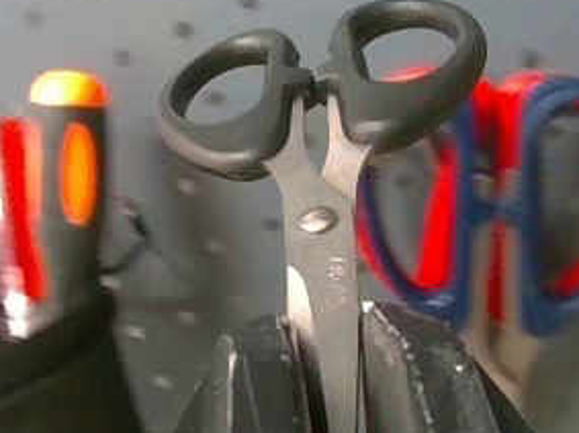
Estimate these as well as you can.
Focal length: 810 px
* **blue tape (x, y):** Not in frame.
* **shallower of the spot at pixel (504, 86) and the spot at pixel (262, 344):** spot at pixel (262, 344)
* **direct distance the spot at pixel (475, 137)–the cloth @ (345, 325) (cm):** Not visible.
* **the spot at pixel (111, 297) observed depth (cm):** 23.9
